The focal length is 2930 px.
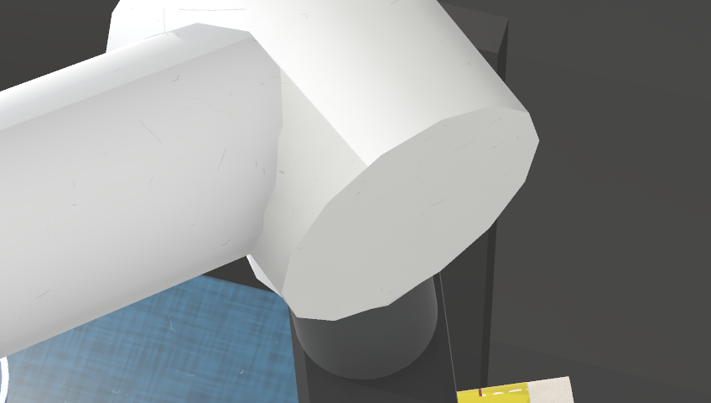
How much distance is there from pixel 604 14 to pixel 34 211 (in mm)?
1515

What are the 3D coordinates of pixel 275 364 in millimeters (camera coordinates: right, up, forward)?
(-38, -78, 1397)

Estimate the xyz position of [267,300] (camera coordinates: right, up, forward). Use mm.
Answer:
(-43, -48, 1415)

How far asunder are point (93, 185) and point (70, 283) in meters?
0.03

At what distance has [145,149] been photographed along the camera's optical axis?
757 mm

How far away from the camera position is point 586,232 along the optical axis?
2.13 meters

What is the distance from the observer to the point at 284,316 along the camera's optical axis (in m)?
1.41

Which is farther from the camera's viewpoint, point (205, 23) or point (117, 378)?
point (117, 378)

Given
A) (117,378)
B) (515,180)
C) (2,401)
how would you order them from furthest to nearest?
(117,378) → (2,401) → (515,180)

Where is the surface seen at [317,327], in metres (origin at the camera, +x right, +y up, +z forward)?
(-0.012, -0.039, 0.903)

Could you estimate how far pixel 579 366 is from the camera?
207.3 centimetres

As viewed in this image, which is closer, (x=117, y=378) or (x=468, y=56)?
(x=468, y=56)

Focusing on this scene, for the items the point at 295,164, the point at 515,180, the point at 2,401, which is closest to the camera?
the point at 295,164

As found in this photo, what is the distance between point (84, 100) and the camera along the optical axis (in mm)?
759

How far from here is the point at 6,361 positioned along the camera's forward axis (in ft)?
4.26

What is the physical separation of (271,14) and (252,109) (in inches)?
1.14

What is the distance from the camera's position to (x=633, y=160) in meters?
2.16

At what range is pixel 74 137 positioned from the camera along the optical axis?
0.75 m

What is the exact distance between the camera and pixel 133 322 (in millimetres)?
1410

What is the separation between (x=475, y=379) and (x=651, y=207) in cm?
54.6

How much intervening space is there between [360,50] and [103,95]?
0.232 ft

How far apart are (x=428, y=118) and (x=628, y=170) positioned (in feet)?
4.58

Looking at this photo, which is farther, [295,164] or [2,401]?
[2,401]
